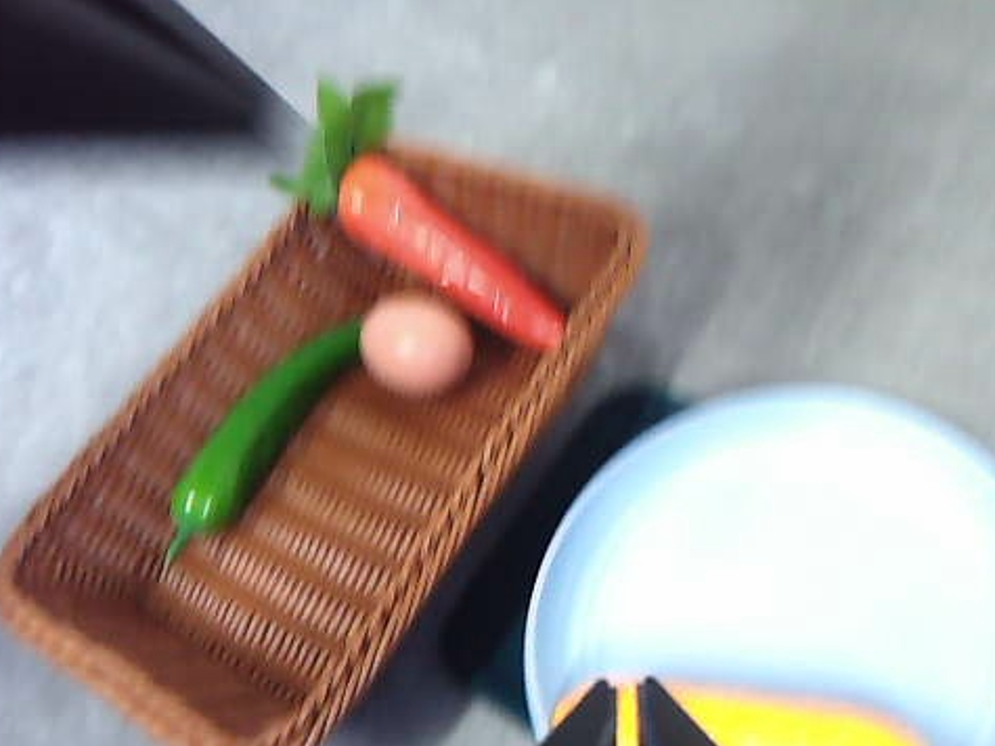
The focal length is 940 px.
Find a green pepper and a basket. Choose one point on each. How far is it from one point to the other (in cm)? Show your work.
Green pepper: at (220, 480), depth ≈ 43.3 cm
Basket: at (244, 648), depth ≈ 41.9 cm
Gap in the image plane ≈ 7.6 cm
Depth gap = 43.3 - 41.9 = 1.4 cm
Straight-line distance = √(gap in the image plane² + depth gap²) = √(7.6² + 1.4²) = 7.7 cm
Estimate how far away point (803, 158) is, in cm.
51.8
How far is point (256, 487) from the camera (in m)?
0.46
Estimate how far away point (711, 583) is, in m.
0.40
